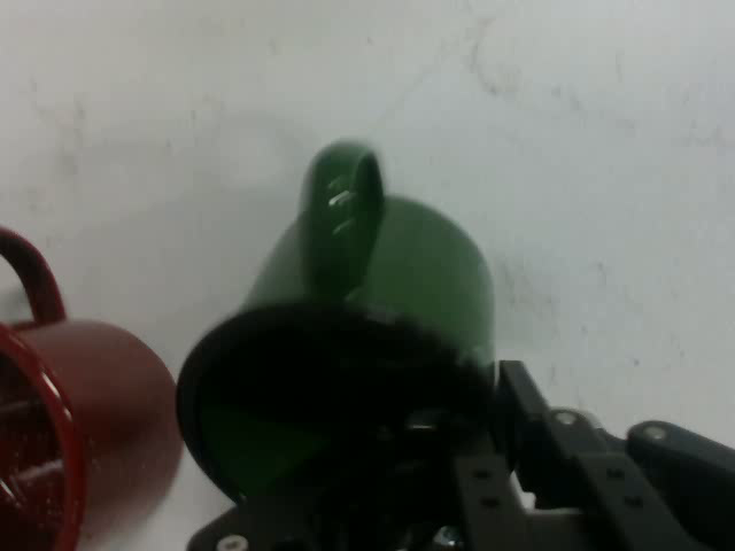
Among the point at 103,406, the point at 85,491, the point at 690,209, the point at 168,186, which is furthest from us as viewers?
the point at 168,186

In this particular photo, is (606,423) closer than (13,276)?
Yes

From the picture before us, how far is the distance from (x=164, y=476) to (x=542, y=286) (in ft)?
0.526

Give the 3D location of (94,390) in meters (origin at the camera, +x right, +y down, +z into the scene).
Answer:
(-0.086, 0.037, 0.220)

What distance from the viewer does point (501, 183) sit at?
27.0cm

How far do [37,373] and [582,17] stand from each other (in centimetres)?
22.8

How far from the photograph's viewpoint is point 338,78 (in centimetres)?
27.9

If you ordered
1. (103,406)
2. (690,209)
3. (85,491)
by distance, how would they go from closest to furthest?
(85,491) < (103,406) < (690,209)

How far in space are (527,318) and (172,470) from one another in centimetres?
14.9

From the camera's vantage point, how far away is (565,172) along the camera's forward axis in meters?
0.267

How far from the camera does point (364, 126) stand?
10.91 inches

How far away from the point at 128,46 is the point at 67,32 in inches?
1.09

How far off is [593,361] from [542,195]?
66 mm

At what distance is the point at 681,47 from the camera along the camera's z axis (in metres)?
0.264

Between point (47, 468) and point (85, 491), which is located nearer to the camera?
point (85, 491)

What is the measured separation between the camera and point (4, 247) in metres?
0.256

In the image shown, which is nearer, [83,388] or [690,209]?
[83,388]

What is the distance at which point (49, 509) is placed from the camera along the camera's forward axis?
0.285 m

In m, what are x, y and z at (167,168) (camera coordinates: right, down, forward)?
(-0.083, -0.044, 0.287)

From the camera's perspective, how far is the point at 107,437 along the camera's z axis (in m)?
0.216

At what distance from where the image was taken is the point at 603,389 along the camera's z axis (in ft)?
0.862

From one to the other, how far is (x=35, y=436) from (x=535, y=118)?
0.782ft

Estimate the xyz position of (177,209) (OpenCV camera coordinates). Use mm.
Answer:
(-78, -27, 286)
